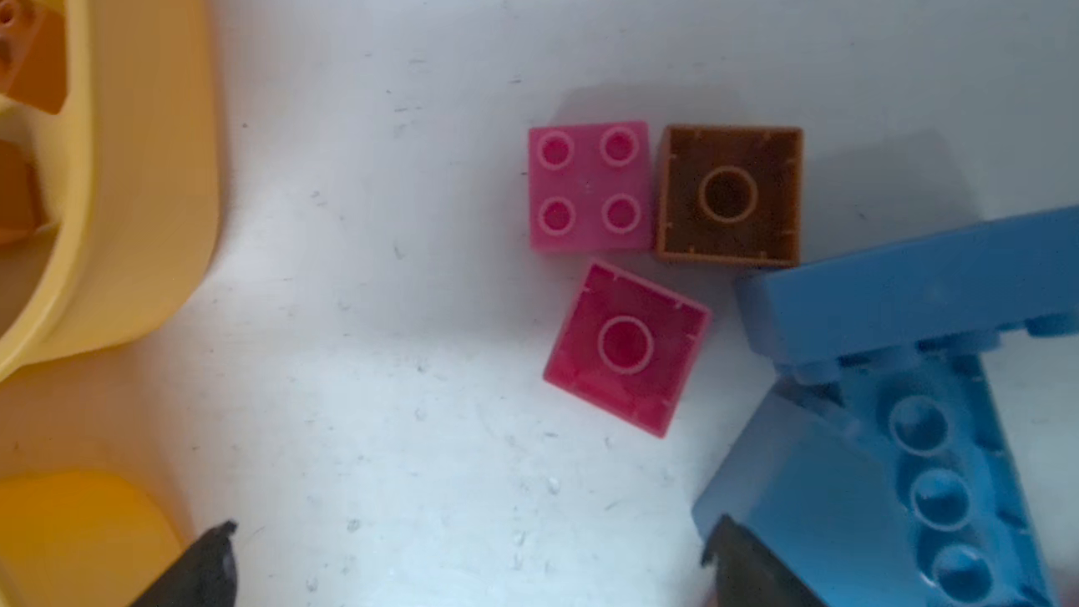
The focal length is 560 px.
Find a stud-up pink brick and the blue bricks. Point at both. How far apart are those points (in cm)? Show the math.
Stud-up pink brick: pixel (588, 184), depth: about 14.9 cm
Blue bricks: pixel (927, 494), depth: about 13.5 cm
Gap across the image: about 10.6 cm
Depth gap = 14.9 - 13.5 = 1.4 cm
Straight-line distance = sqrt(gap across the image^2 + depth gap^2) = sqrt(10.6^2 + 1.4^2) = 10.7 cm
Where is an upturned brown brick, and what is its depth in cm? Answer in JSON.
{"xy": [728, 193], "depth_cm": 14.4}
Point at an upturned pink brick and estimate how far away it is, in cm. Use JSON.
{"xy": [626, 346], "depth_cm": 14.2}
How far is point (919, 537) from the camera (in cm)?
13.4
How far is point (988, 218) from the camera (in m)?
0.145
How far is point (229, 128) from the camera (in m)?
0.194
